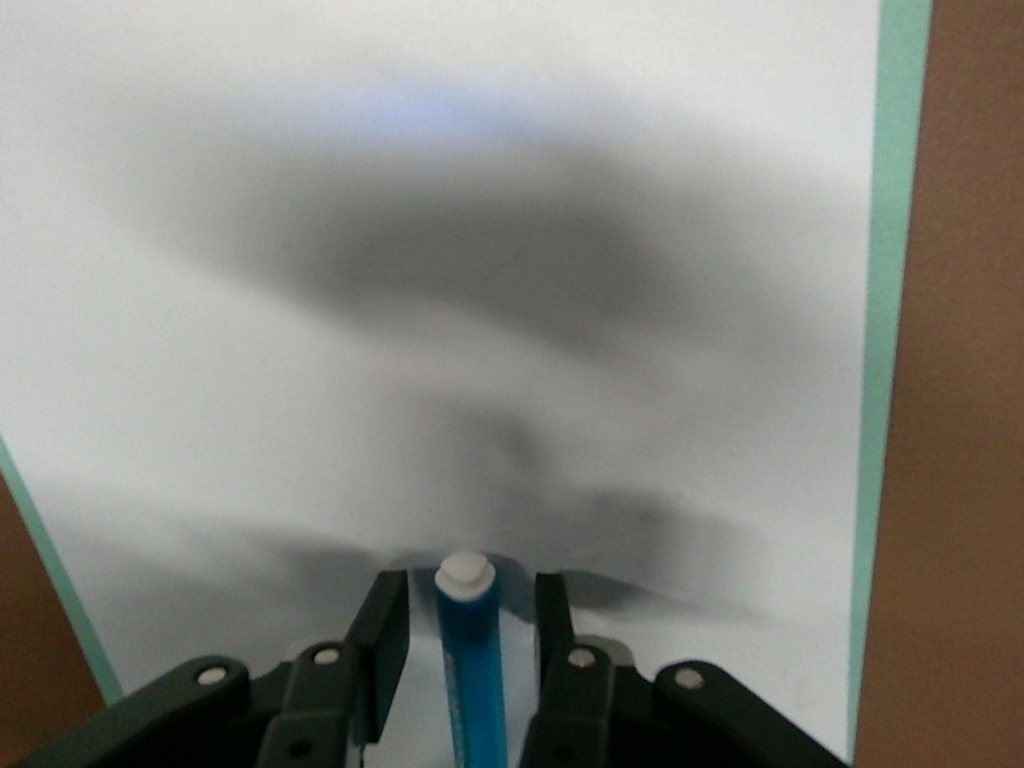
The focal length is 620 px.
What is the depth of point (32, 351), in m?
0.147
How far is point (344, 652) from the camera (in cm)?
11.9
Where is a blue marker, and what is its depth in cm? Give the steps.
Pixel: (468, 591)
Opposite edges: (444, 662), (499, 659)
Size in the image = √((499 - 444)² + (662 - 659)²) = 55 px
True size ≈ 1.4 cm
Depth = focal length × true size / size in the image = 620 × 1.4 / 55 = 15.8 cm
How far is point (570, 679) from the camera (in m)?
0.111
